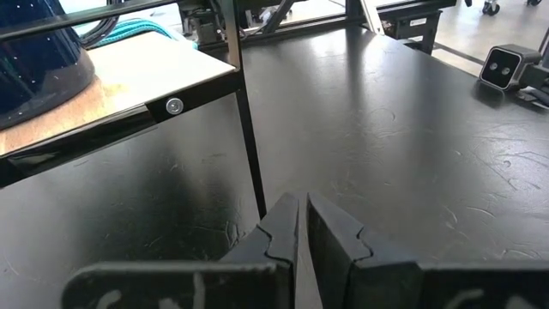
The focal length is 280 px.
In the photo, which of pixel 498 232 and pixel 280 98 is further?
pixel 280 98

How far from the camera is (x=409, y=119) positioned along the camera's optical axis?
1.086ft

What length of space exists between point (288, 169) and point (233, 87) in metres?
0.164

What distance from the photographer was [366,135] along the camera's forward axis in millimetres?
318

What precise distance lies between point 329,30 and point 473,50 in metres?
2.197

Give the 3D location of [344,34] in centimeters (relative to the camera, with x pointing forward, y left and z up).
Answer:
(61.7, -15.1, 27.4)

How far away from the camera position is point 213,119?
0.391m

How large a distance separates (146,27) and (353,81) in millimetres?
304

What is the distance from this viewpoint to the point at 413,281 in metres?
0.037

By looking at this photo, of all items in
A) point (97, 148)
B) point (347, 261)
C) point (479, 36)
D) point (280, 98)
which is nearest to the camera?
point (347, 261)

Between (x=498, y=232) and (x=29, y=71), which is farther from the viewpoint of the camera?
(x=498, y=232)

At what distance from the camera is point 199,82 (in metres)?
0.126

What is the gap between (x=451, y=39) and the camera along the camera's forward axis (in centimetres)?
247.4

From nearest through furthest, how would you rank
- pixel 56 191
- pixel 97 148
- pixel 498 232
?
pixel 97 148, pixel 498 232, pixel 56 191

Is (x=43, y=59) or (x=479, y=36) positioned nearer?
(x=43, y=59)

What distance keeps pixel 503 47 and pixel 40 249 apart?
0.550 m

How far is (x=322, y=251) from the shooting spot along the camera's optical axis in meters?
0.081

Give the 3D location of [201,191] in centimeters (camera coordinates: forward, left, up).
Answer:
(27.9, 7.6, -3.4)

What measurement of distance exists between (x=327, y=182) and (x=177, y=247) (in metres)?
0.145

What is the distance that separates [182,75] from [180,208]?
0.538 feet

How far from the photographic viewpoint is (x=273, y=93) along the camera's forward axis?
434 millimetres

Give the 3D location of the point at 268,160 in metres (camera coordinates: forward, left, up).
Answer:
(0.305, 0.009, -0.003)

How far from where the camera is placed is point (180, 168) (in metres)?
0.313
